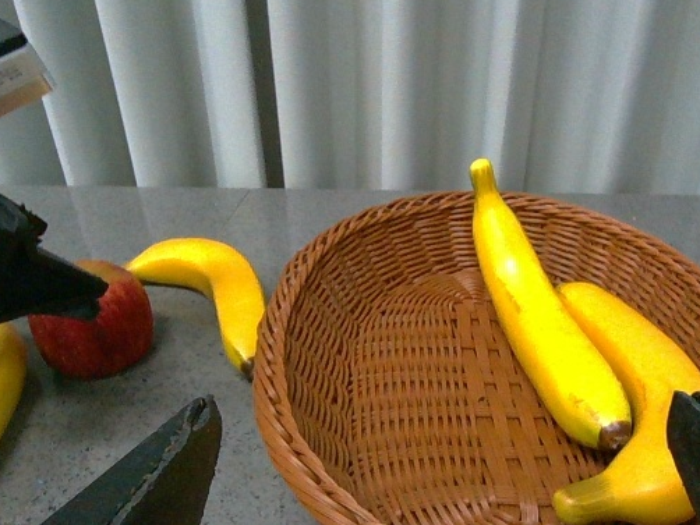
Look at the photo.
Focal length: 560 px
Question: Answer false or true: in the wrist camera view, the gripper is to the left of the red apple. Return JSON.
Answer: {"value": "false"}

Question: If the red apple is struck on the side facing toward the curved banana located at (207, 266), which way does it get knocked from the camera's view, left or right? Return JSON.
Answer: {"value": "left"}

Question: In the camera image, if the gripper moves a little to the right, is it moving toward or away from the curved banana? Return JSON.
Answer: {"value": "away from"}

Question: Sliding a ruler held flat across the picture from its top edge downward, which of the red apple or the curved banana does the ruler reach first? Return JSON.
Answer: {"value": "the curved banana"}

